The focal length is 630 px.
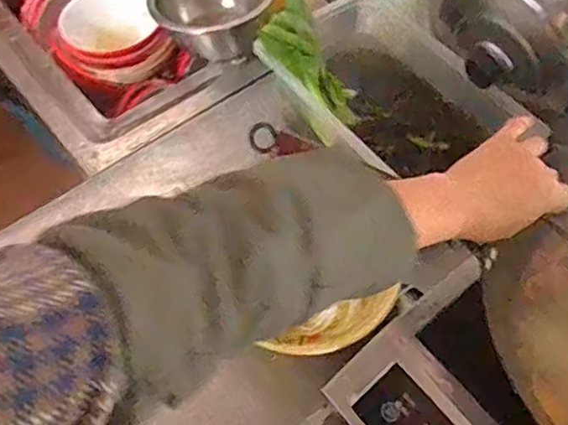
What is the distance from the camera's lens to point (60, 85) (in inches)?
42.17

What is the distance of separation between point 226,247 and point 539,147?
325mm

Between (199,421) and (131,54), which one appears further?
(131,54)

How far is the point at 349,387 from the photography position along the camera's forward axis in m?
0.595

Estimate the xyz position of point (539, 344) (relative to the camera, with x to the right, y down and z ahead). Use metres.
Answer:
(0.233, 0.120, 0.564)

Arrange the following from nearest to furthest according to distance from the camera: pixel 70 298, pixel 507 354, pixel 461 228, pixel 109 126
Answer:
pixel 70 298 → pixel 461 228 → pixel 507 354 → pixel 109 126

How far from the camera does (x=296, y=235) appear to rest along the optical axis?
0.369 meters

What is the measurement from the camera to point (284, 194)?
383 millimetres

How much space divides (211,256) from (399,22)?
63.5 cm

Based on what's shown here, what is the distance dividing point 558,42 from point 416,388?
1.375 feet

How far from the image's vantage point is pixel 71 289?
0.285 meters

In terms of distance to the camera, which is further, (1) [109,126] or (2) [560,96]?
(1) [109,126]

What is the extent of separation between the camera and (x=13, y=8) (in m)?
1.089

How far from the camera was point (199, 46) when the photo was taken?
97.0 centimetres

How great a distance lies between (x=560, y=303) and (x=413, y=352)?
14.8 cm

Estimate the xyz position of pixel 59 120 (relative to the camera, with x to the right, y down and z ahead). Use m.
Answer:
(-0.368, -0.152, 1.044)

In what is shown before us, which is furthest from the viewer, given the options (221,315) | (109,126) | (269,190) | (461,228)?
(109,126)

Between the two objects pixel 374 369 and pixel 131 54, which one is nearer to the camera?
pixel 374 369

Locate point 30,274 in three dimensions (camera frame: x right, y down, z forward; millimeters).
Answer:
(-112, 27, 284)

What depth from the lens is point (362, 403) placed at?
0.588 metres

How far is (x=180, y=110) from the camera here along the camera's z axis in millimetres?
916

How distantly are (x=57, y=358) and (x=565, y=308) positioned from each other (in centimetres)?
47.7
